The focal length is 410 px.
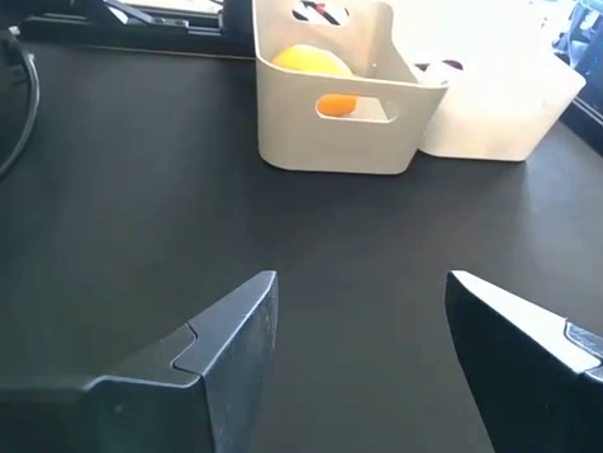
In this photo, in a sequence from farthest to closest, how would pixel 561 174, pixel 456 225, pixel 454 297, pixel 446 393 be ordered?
pixel 561 174 > pixel 456 225 > pixel 446 393 > pixel 454 297

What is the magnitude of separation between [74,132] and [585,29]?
332.6 cm

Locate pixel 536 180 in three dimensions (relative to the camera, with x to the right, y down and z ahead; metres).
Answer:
(0.227, -0.044, 0.380)

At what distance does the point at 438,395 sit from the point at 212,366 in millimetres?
180

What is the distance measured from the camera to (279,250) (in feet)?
0.889

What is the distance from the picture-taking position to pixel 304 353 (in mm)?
217

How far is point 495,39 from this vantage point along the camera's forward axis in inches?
16.88

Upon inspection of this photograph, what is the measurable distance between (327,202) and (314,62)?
0.377 feet

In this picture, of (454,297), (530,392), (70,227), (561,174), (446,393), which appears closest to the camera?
(530,392)

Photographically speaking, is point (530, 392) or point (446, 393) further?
point (446, 393)

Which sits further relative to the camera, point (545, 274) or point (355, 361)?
point (545, 274)

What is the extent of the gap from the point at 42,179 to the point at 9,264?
0.080 meters

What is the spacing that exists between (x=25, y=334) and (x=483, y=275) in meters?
0.267

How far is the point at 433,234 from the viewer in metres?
0.303

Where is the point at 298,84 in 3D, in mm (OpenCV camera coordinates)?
(-1, -92, 267)

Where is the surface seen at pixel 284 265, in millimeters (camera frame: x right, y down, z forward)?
(-10, 25, 261)

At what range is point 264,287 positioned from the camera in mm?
94

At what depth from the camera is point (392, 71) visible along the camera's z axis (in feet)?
1.207

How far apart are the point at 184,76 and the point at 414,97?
270 mm

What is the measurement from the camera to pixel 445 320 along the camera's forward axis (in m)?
0.242

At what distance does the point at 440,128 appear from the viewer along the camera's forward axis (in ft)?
1.113

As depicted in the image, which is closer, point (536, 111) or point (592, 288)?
point (592, 288)

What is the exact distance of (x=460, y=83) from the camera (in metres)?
0.304
